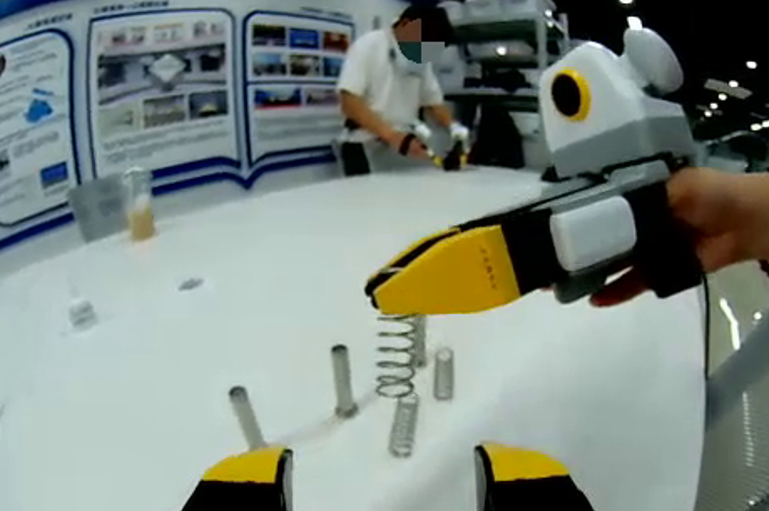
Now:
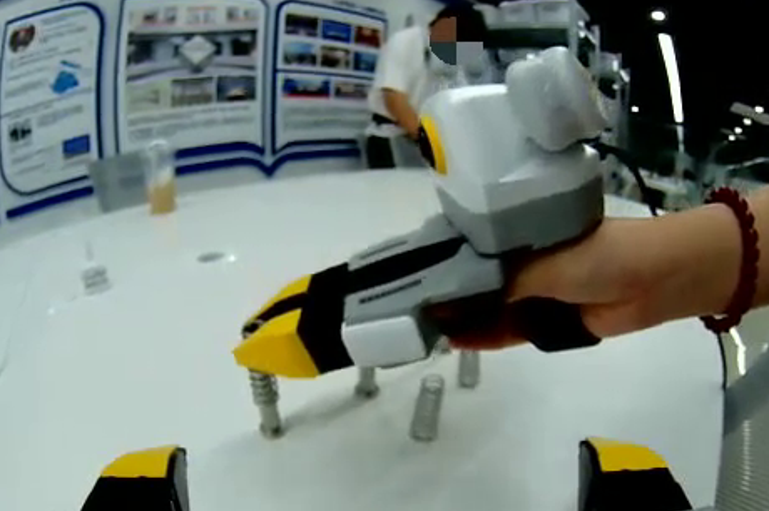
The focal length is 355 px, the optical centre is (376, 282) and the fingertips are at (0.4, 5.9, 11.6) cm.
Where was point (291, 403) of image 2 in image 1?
[274, 426]
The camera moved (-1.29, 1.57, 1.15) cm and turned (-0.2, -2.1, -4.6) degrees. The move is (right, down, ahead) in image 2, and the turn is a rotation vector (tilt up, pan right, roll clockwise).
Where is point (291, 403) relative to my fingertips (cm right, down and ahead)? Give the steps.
Match in image 1: (274, 426)
Lens distortion: too large to triangulate
Estimated depth ≈ 22.8 cm
Right of the camera ≈ -5.8 cm
Down from the camera ≈ 8.3 cm
From the fingertips = (right, down, depth) - fingertips = (-5.8, 8.3, 22.8) - (0.4, 5.9, 11.6) = (-6.2, 2.4, 11.2) cm
Is that point where the fingertips would close? no
